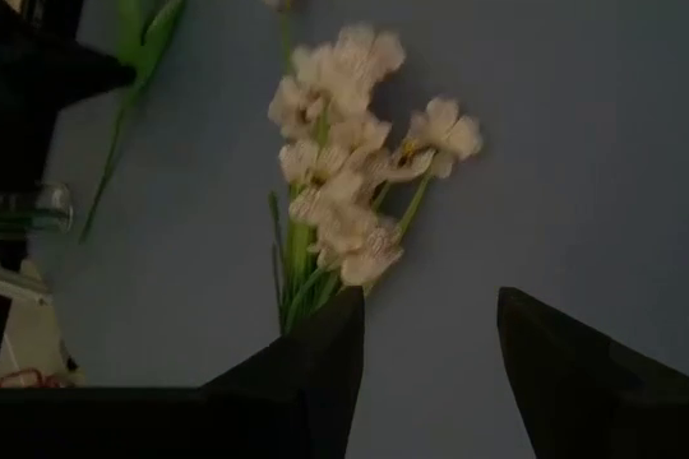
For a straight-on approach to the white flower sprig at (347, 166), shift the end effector 3.1 centimeters left and 2.0 centimeters up.
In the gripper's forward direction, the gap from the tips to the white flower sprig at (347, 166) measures 7.6 centimeters.
